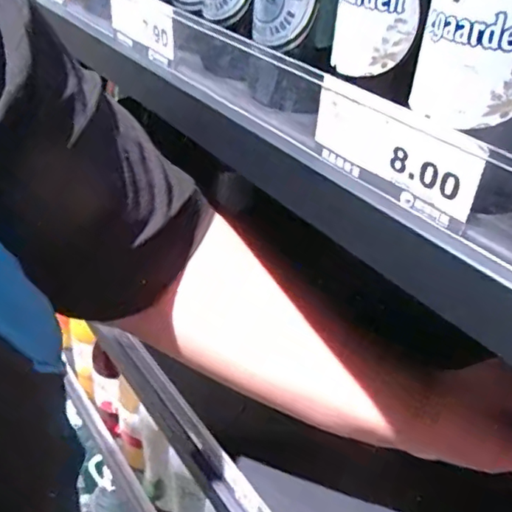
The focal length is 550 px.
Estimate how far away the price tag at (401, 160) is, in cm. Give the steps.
Edge pixels: (317, 117), (477, 190)
Actual size: about 7.8 cm
Apparent size = sqrt((477 - 317)^2 + (190 - 117)^2) = 176 px
Depth = focal length * actual size / apparent size = 550 * 7.8 / 176 = 24.4 cm
